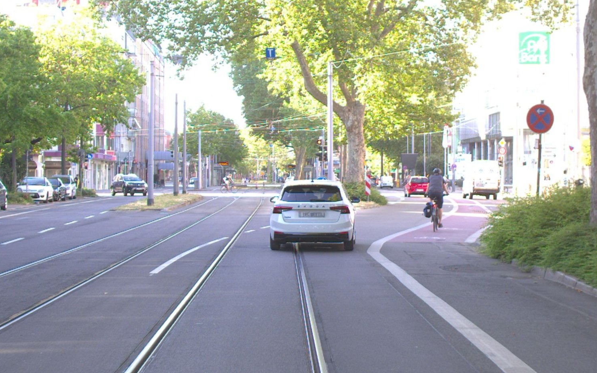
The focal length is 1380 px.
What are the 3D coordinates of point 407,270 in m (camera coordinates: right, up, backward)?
(1.71, -1.31, -21.60)

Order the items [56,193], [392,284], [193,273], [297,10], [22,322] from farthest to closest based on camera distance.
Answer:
1. [56,193]
2. [297,10]
3. [193,273]
4. [392,284]
5. [22,322]

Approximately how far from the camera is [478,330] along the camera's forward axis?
1361cm

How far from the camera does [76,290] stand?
1772cm

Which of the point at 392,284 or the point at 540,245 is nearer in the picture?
the point at 392,284

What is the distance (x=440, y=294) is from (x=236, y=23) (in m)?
52.1

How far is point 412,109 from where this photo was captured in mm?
79650

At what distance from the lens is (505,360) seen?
37.3 ft

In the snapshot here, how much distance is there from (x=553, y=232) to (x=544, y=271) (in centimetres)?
82

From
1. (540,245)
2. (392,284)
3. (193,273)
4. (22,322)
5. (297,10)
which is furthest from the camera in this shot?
(297,10)

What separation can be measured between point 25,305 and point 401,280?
20.4 ft

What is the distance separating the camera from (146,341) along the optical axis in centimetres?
1229

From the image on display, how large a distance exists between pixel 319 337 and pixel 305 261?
10.9 metres

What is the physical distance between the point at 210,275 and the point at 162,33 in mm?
48322

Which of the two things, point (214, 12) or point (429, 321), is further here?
point (214, 12)

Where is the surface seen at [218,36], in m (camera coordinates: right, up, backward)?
(-4.03, 7.54, -69.71)

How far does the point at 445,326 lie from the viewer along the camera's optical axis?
1392 centimetres

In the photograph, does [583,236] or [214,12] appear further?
[214,12]

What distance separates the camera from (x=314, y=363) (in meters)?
11.2

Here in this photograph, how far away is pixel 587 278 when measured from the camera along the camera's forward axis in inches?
761

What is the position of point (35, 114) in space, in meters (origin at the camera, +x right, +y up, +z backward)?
(-13.95, 3.81, -72.95)

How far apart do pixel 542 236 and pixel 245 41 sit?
153ft

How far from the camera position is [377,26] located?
6594 centimetres
